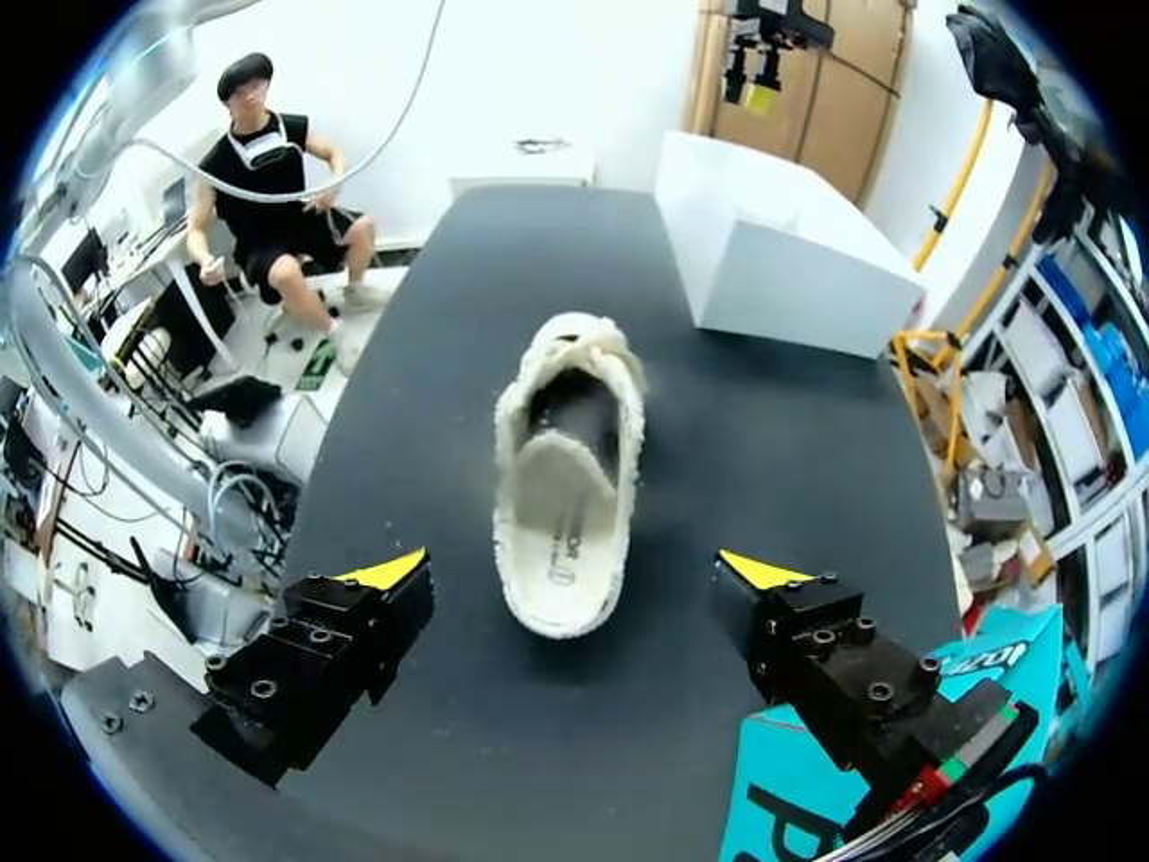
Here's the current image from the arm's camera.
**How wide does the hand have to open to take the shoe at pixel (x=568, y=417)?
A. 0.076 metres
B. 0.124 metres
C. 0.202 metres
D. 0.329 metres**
A

